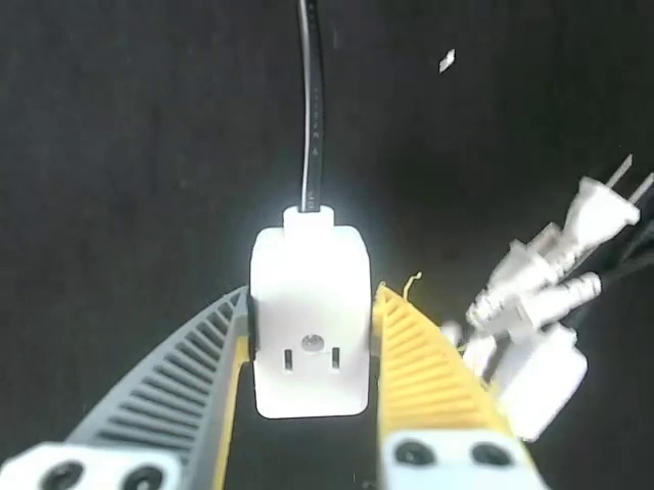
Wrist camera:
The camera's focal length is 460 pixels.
The surface at [401, 402] sits 9.2 cm from the camera.
Looking at the surface at [74, 311] and the white outlet socket at [309, 342], the camera sits closer to the white outlet socket at [309, 342].
The surface at [431, 205] appears at a camera distance of 18.8 cm.
The z-distance from the camera to the surface at [352, 254] is 12.4 cm.
